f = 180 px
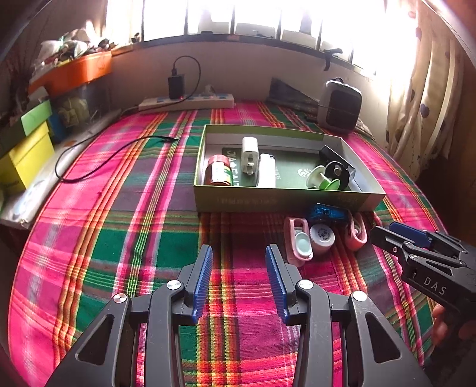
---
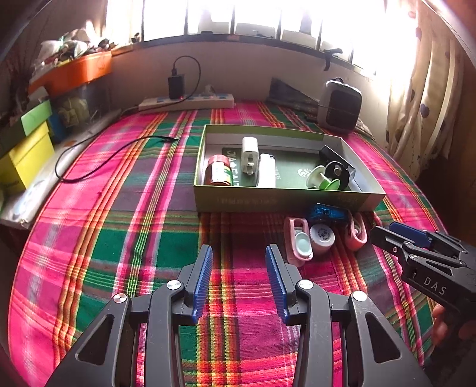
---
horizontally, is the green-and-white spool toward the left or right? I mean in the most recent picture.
right

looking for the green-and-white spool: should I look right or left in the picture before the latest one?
right

